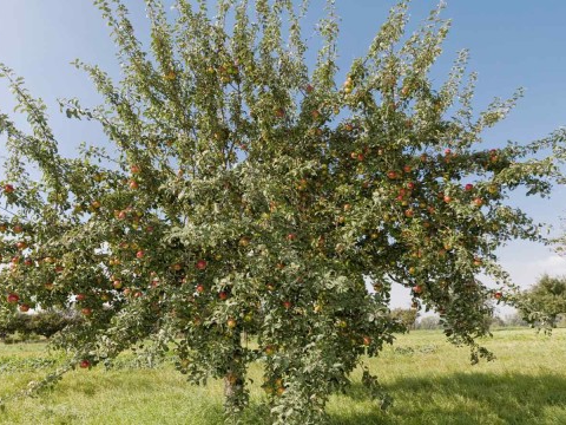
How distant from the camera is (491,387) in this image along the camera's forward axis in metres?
12.2

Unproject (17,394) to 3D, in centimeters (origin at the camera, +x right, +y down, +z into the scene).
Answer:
(-394, 270, 604)

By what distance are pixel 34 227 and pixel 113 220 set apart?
1635mm

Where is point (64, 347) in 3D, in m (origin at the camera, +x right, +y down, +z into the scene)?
(-3.57, 2.21, 6.72)

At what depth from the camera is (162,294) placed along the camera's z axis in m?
6.49

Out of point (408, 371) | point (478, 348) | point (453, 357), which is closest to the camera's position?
point (478, 348)

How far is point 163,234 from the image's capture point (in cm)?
666

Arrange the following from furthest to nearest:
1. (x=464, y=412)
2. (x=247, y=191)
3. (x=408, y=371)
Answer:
(x=408, y=371) > (x=464, y=412) > (x=247, y=191)

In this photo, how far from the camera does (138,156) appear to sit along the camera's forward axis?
766cm

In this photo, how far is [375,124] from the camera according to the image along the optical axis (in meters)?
7.50

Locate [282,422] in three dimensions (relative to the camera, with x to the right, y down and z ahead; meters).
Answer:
(-0.01, 2.36, 4.82)

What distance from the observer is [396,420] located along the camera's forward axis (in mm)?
9463

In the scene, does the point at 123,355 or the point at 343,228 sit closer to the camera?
the point at 343,228

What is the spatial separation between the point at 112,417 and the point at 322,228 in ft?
23.8

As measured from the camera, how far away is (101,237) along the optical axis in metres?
6.09

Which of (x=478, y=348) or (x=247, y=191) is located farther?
(x=478, y=348)

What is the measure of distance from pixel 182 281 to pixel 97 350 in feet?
5.14

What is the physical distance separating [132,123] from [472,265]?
6443 mm

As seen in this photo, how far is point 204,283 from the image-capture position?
257 inches

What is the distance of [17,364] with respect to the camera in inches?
919

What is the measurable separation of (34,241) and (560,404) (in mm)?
11548

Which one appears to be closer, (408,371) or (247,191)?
(247,191)

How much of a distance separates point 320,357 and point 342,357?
1190 mm
